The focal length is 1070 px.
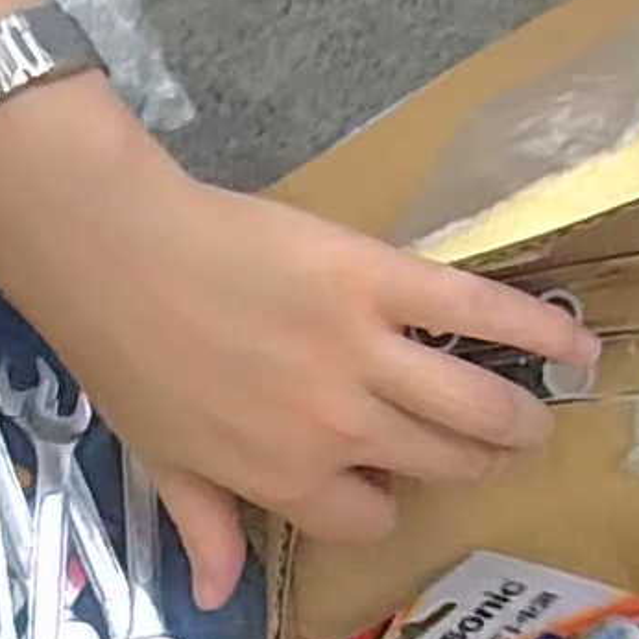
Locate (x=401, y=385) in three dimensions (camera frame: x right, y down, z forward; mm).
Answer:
(20, 16, 260)

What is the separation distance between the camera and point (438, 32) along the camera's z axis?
3.118 ft

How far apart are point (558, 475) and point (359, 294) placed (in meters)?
0.176

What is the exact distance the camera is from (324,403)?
9.99 inches

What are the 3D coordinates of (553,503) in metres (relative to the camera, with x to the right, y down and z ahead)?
(0.084, 0.067, 0.397)

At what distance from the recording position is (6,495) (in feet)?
1.305

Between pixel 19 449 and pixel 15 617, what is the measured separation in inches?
2.44

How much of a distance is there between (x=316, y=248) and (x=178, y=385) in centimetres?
4.6

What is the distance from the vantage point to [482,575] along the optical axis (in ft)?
1.168

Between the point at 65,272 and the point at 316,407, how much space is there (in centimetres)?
6.6

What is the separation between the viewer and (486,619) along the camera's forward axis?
33.4cm

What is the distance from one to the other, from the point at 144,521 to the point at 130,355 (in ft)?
0.559

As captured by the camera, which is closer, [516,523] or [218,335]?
[218,335]

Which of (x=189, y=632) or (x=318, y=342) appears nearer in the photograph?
(x=318, y=342)

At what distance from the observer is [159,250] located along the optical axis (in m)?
0.239

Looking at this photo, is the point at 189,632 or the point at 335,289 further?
the point at 189,632

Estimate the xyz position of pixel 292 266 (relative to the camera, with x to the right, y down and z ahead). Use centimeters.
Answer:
(-0.6, -1.2, 24.8)

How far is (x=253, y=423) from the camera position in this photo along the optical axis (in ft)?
0.829

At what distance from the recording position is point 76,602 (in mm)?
390

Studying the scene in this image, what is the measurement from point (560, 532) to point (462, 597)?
67 mm

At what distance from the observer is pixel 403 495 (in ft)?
1.254
